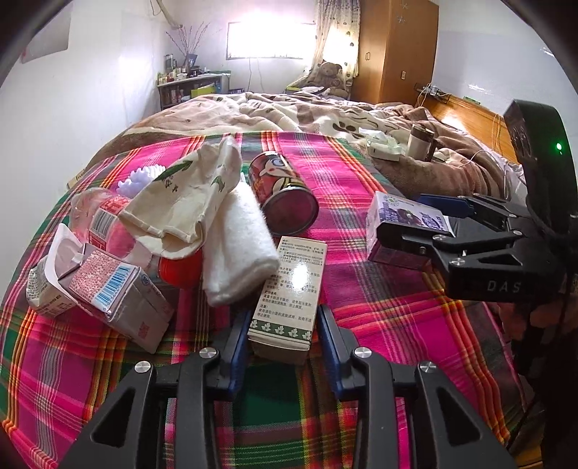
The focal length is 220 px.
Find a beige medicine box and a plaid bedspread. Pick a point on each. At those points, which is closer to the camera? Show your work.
Beige medicine box: pixel (289, 285), depth ≈ 11.3 cm
Plaid bedspread: pixel (379, 289), depth ≈ 16.1 cm
Depths: 11.3 < 16.1
Closer: beige medicine box
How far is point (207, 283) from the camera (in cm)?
11.7
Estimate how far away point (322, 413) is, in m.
0.097
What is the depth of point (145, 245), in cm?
11.2
